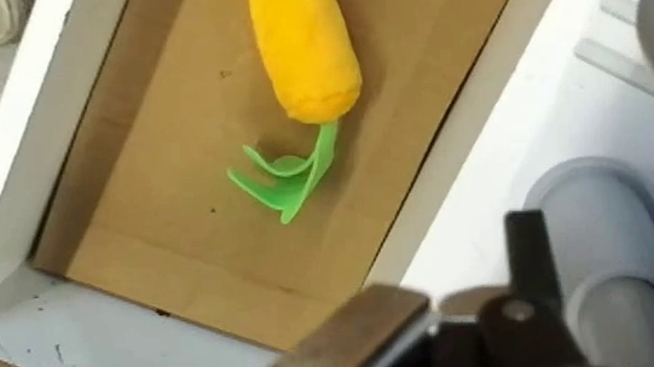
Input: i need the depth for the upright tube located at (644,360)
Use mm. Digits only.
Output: 215
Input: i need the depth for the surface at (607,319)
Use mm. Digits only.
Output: 233
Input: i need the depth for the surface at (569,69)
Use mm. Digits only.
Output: 299
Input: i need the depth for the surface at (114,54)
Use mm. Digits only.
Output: 409
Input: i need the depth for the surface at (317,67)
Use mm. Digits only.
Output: 369
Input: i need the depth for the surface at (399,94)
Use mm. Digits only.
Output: 411
